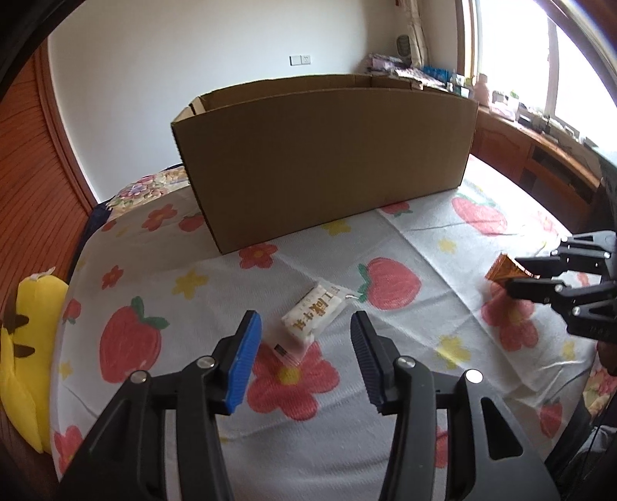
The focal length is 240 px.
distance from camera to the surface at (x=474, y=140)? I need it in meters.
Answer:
Around 1.01 m
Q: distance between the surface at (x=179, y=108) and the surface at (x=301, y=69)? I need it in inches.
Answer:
Around 38 in
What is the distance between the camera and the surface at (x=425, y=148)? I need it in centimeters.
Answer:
Around 19 cm
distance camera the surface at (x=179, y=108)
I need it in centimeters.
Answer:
Around 131 cm
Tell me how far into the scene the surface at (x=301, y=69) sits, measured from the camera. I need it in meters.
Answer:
Around 1.44 m
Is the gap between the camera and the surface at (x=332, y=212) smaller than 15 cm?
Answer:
No
